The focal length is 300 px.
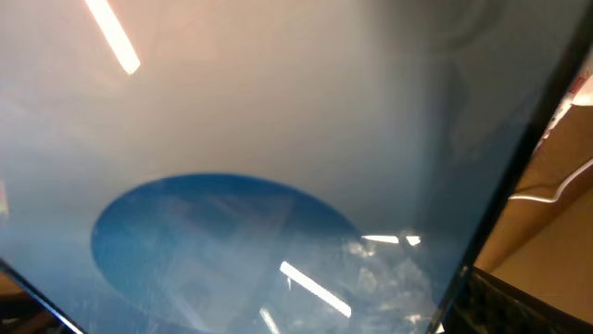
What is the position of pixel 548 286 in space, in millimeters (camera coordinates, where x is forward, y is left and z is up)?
(696, -588, -277)

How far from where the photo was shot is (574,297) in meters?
0.657

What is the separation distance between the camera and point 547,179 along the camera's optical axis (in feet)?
1.804

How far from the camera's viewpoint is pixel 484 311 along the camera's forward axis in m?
0.074

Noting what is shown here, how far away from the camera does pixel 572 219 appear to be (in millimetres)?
686

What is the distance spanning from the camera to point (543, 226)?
0.708m

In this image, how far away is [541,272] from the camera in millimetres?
710

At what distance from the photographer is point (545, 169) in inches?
20.51

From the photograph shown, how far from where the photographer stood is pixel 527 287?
2.379ft

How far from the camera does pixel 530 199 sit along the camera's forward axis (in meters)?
0.558
